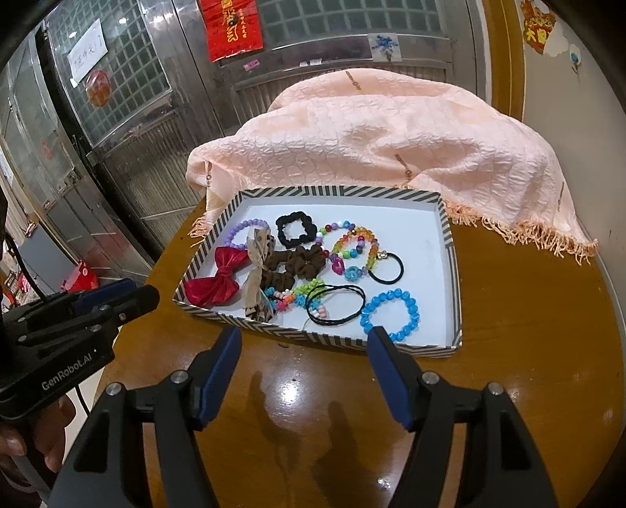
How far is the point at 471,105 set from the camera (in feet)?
1.008

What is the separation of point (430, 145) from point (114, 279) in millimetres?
2577

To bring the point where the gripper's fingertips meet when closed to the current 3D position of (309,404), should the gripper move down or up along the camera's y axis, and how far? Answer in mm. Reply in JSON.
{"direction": "down", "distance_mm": 95}

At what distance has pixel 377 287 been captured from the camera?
26.6cm

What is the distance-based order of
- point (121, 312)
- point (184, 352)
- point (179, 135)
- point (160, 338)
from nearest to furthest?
1. point (121, 312)
2. point (184, 352)
3. point (160, 338)
4. point (179, 135)

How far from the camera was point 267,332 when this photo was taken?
252 mm

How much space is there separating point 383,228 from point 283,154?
20.5cm

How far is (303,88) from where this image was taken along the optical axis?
0.476m

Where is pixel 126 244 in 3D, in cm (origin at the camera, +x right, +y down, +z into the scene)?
(-106.1, -13.9, 116.1)

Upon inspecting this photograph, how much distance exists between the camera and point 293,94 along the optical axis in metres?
0.494

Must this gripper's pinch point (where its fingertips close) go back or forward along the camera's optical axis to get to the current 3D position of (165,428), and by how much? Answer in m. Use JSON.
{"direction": "back", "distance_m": 0.080}

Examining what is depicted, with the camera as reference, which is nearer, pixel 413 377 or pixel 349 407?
pixel 413 377

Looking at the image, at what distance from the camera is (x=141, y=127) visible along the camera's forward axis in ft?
2.147

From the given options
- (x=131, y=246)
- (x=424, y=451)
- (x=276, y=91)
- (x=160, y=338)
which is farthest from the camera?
(x=131, y=246)

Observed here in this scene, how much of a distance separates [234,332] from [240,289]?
207 mm

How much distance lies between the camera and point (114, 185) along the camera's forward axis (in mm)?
920

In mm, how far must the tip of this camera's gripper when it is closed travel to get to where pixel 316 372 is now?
117

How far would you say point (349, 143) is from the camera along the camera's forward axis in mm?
346

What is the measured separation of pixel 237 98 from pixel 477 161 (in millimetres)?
649

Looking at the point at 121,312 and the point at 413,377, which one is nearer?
the point at 413,377

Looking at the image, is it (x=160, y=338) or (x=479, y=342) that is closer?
(x=479, y=342)

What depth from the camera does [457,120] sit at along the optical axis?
0.911 feet

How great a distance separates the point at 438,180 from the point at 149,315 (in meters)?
0.518

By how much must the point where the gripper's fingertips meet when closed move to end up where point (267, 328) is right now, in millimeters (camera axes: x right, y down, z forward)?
(-37, 26, 107)

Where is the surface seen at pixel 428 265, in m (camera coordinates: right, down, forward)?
(0.155, -0.002, 0.267)

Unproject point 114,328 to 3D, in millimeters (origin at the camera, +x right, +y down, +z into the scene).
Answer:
(-108, 35, 103)

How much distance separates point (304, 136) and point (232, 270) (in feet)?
0.781
